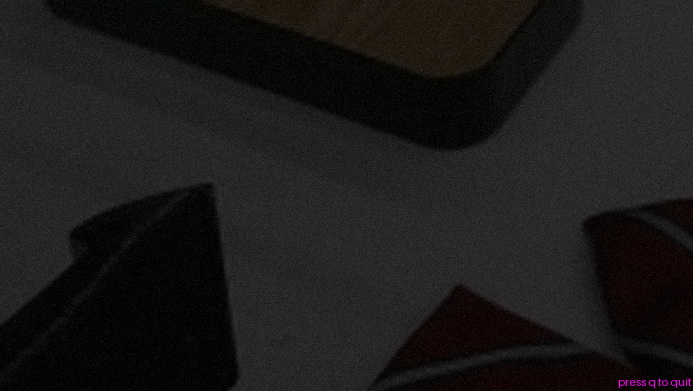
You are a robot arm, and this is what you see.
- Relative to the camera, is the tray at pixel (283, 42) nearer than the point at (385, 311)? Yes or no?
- no
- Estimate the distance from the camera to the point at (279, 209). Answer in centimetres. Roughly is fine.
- Roughly 28 centimetres from the viewpoint.
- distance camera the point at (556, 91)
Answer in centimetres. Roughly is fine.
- About 30 centimetres.
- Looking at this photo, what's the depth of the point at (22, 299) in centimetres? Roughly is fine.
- I'd say 27 centimetres.
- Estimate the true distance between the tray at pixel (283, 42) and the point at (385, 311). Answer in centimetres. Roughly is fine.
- ~10 centimetres
